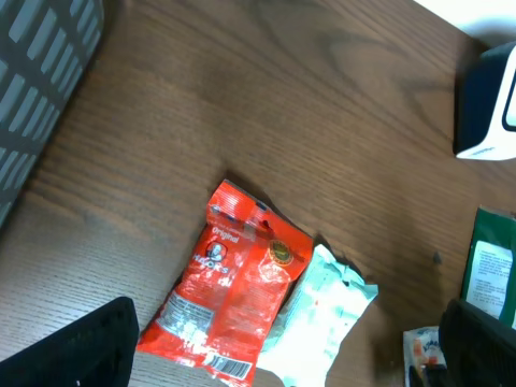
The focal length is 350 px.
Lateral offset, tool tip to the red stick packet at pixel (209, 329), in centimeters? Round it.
7 cm to the left
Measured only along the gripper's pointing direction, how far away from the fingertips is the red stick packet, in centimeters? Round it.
15 cm
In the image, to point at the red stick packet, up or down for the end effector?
Down
